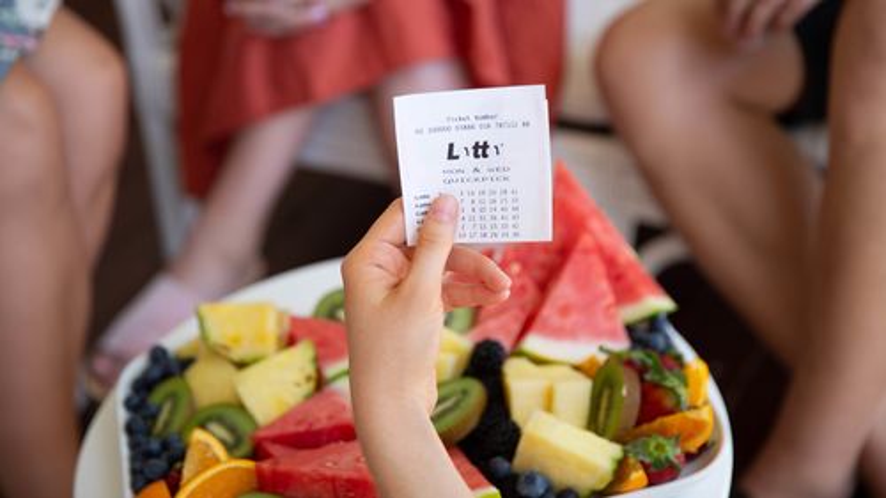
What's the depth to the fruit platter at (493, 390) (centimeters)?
Roughly 108.6 cm from the viewpoint.

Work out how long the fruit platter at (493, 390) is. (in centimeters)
Looks like 37.9 cm.

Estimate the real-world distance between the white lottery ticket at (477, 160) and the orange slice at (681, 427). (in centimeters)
It comes to 23.3 cm.

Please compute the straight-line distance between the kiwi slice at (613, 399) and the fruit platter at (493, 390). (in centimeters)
Estimated: 8.3 cm.

